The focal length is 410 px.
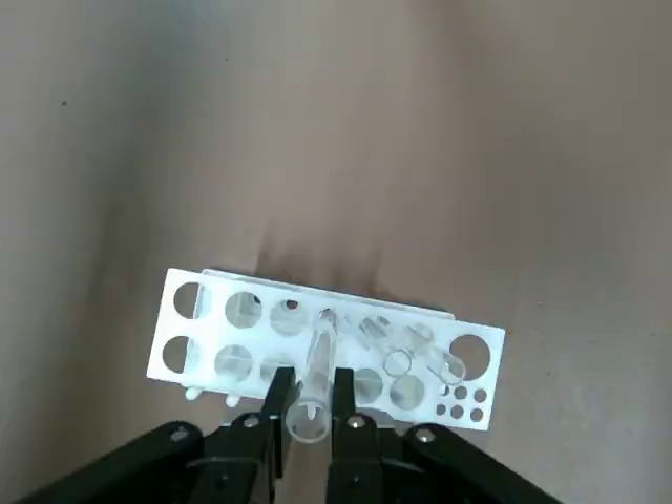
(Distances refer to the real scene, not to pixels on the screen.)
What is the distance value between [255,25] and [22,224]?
25.9cm

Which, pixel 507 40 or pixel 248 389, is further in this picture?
pixel 507 40

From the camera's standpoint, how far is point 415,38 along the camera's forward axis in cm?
37.0

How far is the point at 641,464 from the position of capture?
1.244ft

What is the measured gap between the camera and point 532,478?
1.210 ft

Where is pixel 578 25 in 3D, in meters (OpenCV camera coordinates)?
(0.229, -0.222, 0.386)

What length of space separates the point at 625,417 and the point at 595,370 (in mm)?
53

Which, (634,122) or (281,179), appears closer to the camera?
(281,179)

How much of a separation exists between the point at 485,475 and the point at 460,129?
0.337 metres

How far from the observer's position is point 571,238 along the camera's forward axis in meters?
0.378

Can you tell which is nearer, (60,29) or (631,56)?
(60,29)

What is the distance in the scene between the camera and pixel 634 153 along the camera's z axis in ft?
1.269

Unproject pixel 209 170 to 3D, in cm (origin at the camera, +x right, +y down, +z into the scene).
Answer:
(-11.0, -7.5, 34.9)

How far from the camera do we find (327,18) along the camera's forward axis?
36.3cm

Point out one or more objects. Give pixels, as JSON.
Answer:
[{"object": "clear tube", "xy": [317, 368]}]

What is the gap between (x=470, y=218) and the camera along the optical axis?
0.369 m

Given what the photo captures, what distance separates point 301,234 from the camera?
355mm

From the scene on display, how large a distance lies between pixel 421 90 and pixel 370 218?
12.7cm
